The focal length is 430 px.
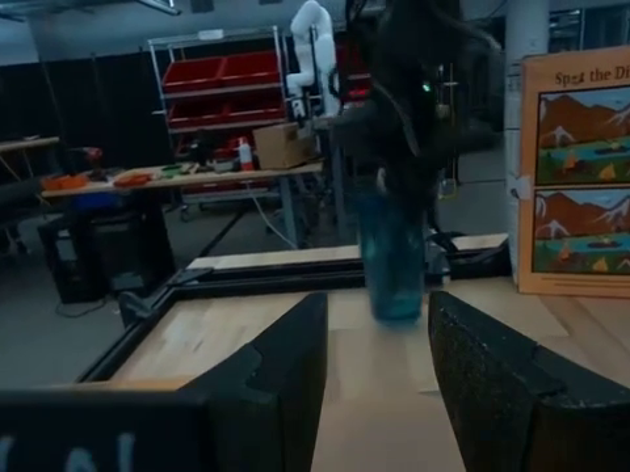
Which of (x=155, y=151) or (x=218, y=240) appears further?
(x=155, y=151)

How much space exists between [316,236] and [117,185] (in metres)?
1.36

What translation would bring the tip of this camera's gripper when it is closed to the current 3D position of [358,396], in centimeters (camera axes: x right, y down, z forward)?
(2.5, 13.7, 30.3)

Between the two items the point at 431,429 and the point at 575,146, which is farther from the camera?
the point at 575,146

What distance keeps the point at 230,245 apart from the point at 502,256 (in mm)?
2847

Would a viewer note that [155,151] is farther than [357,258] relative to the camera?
Yes

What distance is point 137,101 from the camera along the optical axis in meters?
3.94

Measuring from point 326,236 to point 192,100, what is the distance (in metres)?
1.81

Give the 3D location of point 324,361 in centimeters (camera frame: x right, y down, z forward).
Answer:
(0.2, 2.9, 9.8)

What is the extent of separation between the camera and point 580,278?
51.8 cm

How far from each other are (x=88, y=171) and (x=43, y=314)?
1.01m

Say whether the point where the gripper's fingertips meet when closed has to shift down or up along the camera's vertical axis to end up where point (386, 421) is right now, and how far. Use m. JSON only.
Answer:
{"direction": "down", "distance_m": 0.145}

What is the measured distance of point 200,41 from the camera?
4.07 meters

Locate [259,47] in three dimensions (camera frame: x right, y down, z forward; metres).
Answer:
(-0.511, -1.752, 4.008)

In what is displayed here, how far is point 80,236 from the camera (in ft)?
8.82

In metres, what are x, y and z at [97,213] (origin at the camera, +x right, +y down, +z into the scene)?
(-1.355, -0.143, 2.763)

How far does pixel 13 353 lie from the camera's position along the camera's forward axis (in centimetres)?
225.4

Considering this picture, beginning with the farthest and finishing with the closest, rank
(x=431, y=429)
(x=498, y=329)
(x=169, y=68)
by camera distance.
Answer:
(x=169, y=68) → (x=431, y=429) → (x=498, y=329)

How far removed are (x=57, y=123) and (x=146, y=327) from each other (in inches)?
163.21

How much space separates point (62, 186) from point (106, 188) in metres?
0.38

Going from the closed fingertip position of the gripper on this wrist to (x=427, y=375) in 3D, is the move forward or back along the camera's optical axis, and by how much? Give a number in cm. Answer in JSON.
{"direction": "forward", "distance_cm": 31.7}

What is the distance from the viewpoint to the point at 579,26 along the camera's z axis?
4393mm

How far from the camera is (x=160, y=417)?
1.39 inches

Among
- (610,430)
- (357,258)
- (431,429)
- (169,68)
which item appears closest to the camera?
(610,430)

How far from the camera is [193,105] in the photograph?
12.653 feet

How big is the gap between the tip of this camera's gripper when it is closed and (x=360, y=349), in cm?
39.9

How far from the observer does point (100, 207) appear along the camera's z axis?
2.82 m
